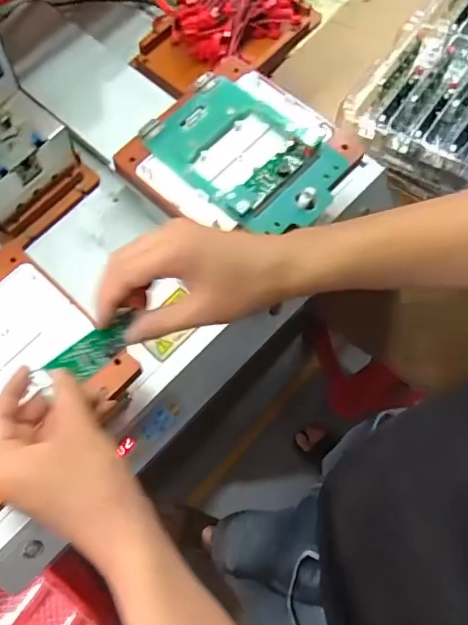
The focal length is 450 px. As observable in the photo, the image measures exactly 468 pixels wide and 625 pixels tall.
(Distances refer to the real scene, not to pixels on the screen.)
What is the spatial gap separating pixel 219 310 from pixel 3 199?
329 millimetres

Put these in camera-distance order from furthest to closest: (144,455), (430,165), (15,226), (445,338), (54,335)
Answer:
(445,338)
(430,165)
(15,226)
(144,455)
(54,335)

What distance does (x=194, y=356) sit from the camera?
0.49 m

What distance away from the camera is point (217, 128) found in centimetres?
53.5

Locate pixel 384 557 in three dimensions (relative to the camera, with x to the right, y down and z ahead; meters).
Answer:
(0.109, 0.181, 0.329)

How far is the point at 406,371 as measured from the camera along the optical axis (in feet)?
3.16

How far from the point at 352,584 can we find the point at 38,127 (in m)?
0.55

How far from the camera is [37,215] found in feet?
1.77

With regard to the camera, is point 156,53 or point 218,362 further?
point 156,53

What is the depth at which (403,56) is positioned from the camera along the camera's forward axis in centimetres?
64.3

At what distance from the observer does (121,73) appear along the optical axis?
0.61 metres

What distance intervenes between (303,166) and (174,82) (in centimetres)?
24.2

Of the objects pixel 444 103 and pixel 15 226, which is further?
pixel 444 103

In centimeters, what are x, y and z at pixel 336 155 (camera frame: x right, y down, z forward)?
(10.4, -16.1, 52.3)

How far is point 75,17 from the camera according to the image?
68.9 cm

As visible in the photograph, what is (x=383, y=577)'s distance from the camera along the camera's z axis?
32.0 cm

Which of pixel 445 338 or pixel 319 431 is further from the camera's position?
pixel 319 431

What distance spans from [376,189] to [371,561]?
1.408 ft

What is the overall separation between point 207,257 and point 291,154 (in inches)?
10.24

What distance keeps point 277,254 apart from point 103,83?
426 mm

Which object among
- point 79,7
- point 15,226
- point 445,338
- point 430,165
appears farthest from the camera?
point 445,338

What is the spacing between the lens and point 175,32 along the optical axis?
0.65 metres

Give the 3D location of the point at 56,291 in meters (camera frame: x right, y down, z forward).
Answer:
(-0.181, -0.020, 0.446)
